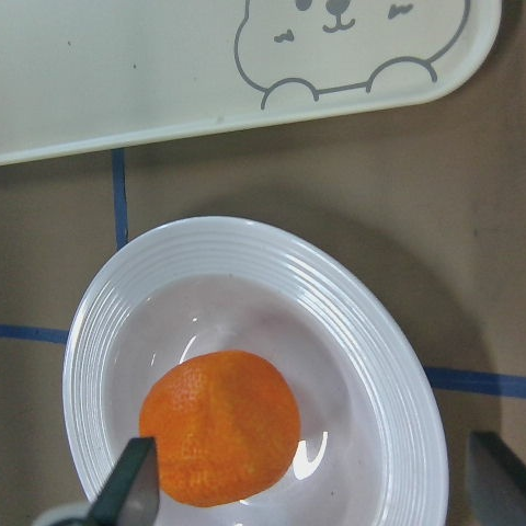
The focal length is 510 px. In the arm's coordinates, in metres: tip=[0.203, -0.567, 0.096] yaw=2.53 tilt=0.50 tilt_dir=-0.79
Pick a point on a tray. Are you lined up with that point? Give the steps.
Tray: pixel (39, 79)
Going straight down, the gripper lands at: (377, 389)
Gap right in the picture ≈ -0.226 m
Gap up in the picture ≈ 0.177 m
Picture right, in the arm's axes = (cos(yaw), sin(yaw)) = (cos(2.53), sin(2.53)) = (-0.819, 0.574)
Picture up, in the arm's axes = (-sin(yaw), cos(yaw)) = (-0.574, -0.819)
Move = gap right × picture right + gap up × picture up = -0.226 × (-0.819, 0.574) + 0.177 × (-0.574, -0.819) = (0.083, -0.275) m
Goal = tip + move = (0.203, -0.567) + (0.083, -0.275) = (0.286, -0.842) m
Length of the move = √(0.083² + (-0.275)²) = 0.287 m
Lined up (within 0.02 m)? 0.287 ≥ 0.02, so no
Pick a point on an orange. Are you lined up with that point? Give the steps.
Orange: pixel (219, 415)
Going straight down, the gripper lands at: (377, 389)
Gap right in the picture ≈ -0.060 m
Gap up in the picture ≈ -0.010 m
Picture right, in the arm's axes = (cos(yaw), sin(yaw)) = (cos(2.53), sin(2.53)) = (-0.819, 0.574)
Picture up, in the arm's axes = (-sin(yaw), cos(yaw)) = (-0.574, -0.819)
Move = gap right × picture right + gap up × picture up = -0.060 × (-0.819, 0.574) + (-0.010) × (-0.574, -0.819) = (0.055, -0.026) m
Goal = tip + move = (0.203, -0.567) + (0.055, -0.026) = (0.258, -0.593) m
Length of the move = √(0.055² + (-0.026)²) = 0.061 m
Lined up (within 0.02 m)? 0.061 ≥ 0.02, so no
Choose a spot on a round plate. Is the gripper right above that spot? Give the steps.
Round plate: pixel (199, 285)
Going straight down, the gripper lands at: (377, 389)
Gap right in the picture ≈ -0.093 m
Gap up in the picture ≈ 0.044 m
Picture right, in the arm's axes = (cos(yaw), sin(yaw)) = (cos(2.53), sin(2.53)) = (-0.819, 0.574)
Picture up, in the arm's axes = (-sin(yaw), cos(yaw)) = (-0.574, -0.819)
Move = gap right × picture right + gap up × picture up = -0.093 × (-0.819, 0.574) + 0.044 × (-0.574, -0.819) = (0.051, -0.089) m
Goal = tip + move = (0.203, -0.567) + (0.051, -0.089) = (0.254, -0.656) m
Length of the move = √(0.051² + (-0.089)²) = 0.103 m
Lined up (within 0.02 m)? 0.103 ≥ 0.02, so no
